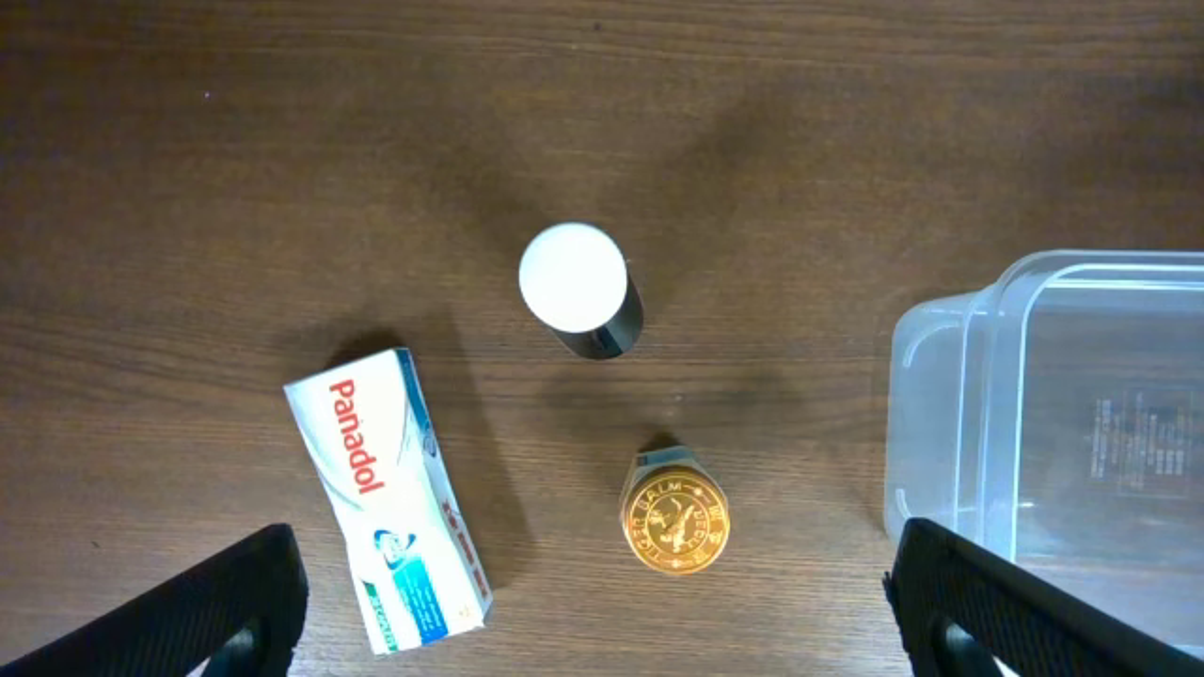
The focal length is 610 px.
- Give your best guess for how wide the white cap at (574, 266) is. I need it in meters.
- 0.030 meters.
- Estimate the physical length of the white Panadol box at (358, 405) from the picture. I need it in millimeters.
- 119 millimeters.
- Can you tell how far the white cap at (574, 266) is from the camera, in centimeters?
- 16.9 centimeters.
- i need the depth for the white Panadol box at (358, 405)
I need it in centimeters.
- 25.2 centimeters.
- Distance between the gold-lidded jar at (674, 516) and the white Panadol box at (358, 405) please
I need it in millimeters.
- 136 millimeters.
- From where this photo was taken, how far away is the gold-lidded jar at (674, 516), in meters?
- 0.225 meters.
